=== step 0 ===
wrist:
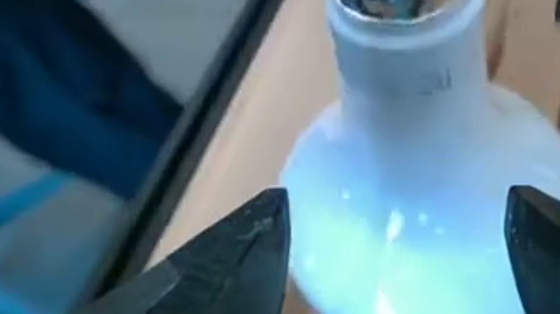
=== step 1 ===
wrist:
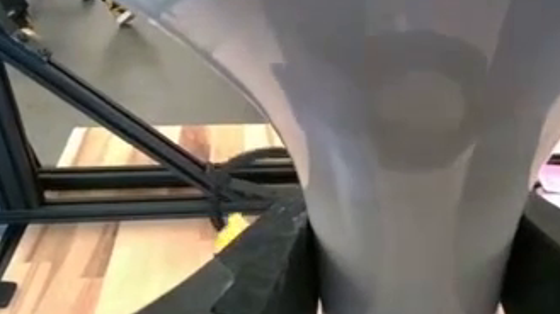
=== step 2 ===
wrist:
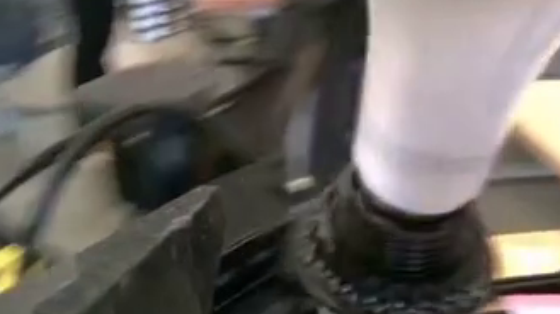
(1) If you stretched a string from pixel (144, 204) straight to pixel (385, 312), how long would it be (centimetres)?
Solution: 12.4
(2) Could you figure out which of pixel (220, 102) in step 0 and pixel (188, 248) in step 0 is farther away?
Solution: pixel (220, 102) in step 0
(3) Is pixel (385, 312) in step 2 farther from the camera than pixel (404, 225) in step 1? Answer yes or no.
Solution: yes
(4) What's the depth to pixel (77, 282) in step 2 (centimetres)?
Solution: 7.0
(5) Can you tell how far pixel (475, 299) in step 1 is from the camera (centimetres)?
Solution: 8.5
